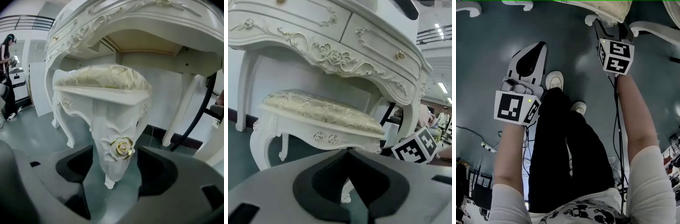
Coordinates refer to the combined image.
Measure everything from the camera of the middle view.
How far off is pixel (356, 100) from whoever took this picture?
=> I'd say 75.0 cm.
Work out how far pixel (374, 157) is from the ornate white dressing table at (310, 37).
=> Close to 28.6 cm.
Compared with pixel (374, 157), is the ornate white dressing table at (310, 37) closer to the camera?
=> no
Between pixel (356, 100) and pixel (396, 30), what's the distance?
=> My estimate is 56.2 cm.
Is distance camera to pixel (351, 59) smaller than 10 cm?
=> no
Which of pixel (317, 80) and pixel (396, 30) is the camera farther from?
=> Pixel (317, 80) is more distant.
